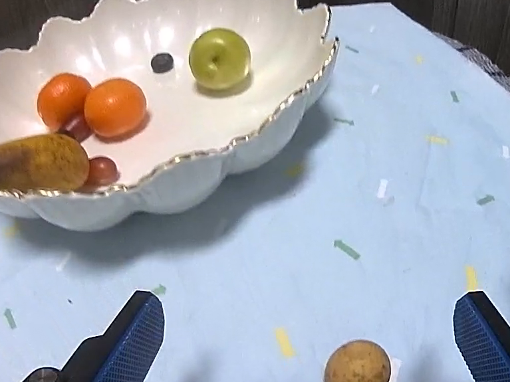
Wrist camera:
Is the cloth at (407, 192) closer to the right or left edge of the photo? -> right
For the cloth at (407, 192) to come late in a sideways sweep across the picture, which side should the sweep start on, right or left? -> left
